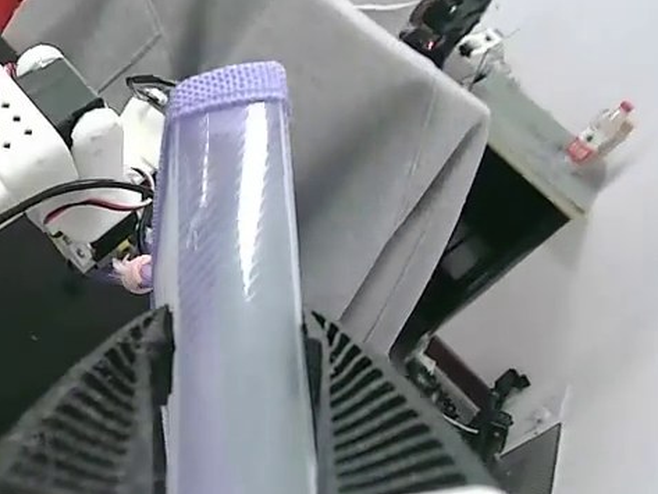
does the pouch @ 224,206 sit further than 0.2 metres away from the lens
no
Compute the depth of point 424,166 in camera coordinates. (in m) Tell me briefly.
It's 0.610 metres away.
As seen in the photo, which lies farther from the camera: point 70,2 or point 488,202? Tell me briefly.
Point 488,202, I'd say.
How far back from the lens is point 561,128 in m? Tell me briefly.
About 1.932 metres.
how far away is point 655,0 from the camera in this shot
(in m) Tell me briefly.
Roughly 1.729 metres from the viewpoint.
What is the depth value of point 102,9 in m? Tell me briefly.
Looks like 0.628 metres.
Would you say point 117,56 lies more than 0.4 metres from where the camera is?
yes
